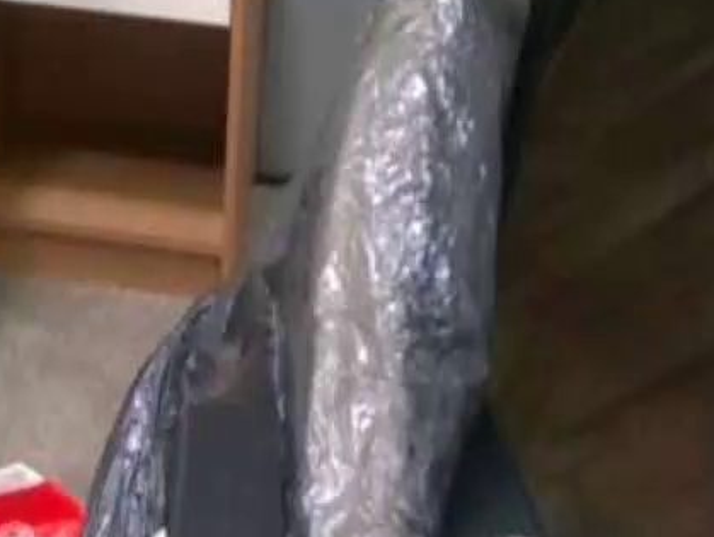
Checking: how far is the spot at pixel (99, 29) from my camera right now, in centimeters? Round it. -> 123
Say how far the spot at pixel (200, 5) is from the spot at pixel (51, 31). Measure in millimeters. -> 428
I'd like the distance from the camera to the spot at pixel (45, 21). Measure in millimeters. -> 1229
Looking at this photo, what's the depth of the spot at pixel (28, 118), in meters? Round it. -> 1.24
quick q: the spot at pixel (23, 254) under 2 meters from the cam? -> Yes
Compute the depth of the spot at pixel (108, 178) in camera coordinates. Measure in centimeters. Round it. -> 114
